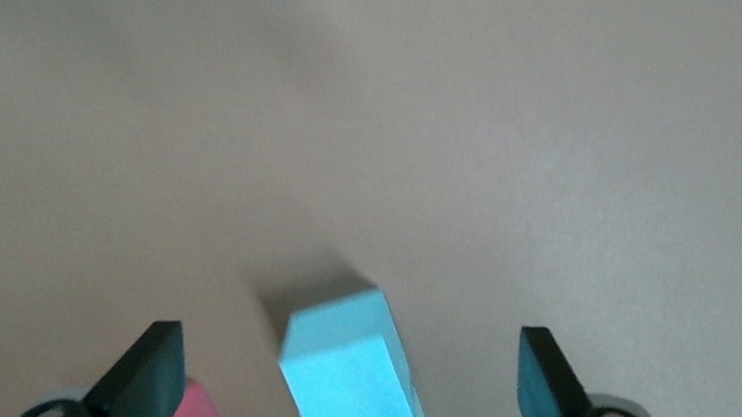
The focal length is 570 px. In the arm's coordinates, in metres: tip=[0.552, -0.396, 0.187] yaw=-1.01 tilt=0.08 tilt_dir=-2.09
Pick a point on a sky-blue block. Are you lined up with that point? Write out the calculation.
Sky-blue block: at (343, 361)
Where the gripper would land: (359, 191)
Error right in the picture: about -0.011 m
Error up in the picture: about -0.081 m
Picture right, in the arm's axes = (cos(yaw), sin(yaw)) = (cos(-1.01), sin(-1.01)) = (0.532, -0.847)
Picture up, in the arm's axes = (-sin(yaw), cos(yaw)) = (0.847, 0.532)
Move = error right * picture right + error up * picture up = -0.011 * (0.532, -0.847) + (-0.081) * (0.847, 0.532) = (-0.074, -0.034) m
Target = tip + move = (0.552, -0.396) + (-0.074, -0.034) = (0.478, -0.430) m
Length of the move = sqrt((-0.074)^2 + (-0.034)^2) = 0.081 m
Lined up (within 0.02 m)? 0.081 >= 0.02, so no
